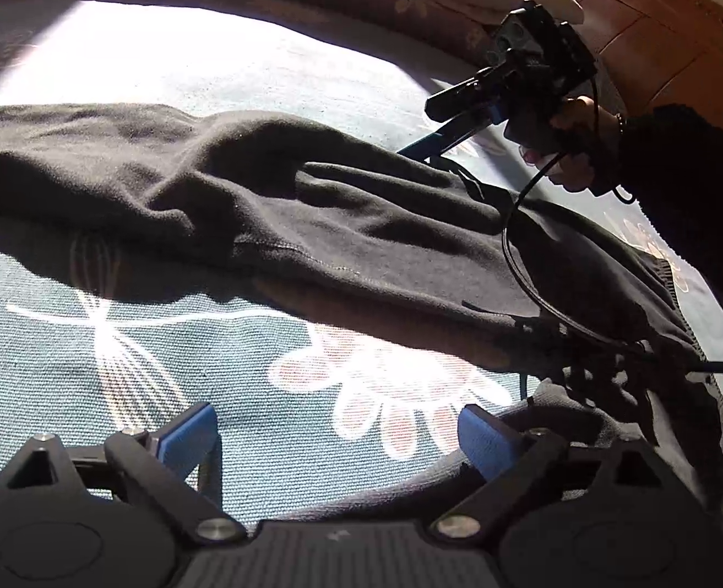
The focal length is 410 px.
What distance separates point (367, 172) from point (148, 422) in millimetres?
213

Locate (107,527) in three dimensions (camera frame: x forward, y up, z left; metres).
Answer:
(0.051, -0.039, 0.042)

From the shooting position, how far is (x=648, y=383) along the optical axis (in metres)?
0.284

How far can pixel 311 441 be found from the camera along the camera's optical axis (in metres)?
0.156

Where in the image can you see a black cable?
[507,245]

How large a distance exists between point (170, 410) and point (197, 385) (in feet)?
0.051

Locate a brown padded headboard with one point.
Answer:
(673,38)

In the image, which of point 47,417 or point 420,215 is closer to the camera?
point 47,417

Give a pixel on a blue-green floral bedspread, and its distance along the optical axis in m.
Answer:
[66,353], 0.131 m

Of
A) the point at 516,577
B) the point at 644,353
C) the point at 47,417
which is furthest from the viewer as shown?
the point at 644,353

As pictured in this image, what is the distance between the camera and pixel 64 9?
1.059 feet

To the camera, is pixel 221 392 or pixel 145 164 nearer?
pixel 221 392

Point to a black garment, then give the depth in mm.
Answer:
(287, 204), 236 mm

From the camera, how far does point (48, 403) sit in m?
0.117

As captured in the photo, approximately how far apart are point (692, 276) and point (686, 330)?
32.4 centimetres

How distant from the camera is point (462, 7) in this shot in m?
0.753

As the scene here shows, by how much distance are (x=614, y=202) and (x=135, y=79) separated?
0.697 m

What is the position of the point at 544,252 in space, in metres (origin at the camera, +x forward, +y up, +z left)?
(0.336, 0.037, -0.161)

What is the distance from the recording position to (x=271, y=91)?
0.325 meters

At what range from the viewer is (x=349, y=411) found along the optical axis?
0.563ft

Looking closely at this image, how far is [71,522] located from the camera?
0.049 m
